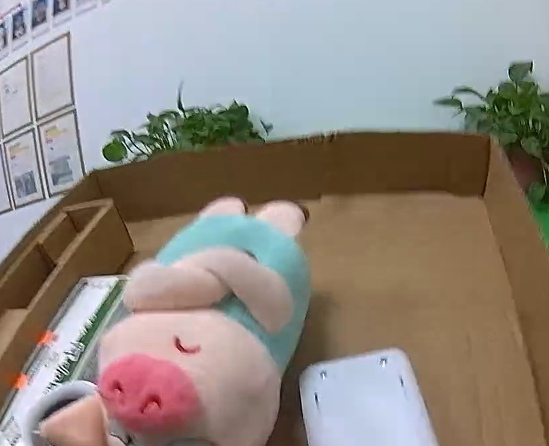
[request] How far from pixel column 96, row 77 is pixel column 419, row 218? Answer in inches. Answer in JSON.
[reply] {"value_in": 53.6}
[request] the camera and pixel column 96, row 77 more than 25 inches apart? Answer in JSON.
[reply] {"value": true}
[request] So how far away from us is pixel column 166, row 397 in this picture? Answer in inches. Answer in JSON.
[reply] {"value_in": 5.5}
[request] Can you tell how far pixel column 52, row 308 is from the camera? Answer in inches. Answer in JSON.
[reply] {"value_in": 11.4}
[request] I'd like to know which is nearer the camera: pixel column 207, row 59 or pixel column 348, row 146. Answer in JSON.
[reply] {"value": "pixel column 348, row 146"}
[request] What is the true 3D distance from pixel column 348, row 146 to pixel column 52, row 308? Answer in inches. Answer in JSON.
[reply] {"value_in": 11.9}
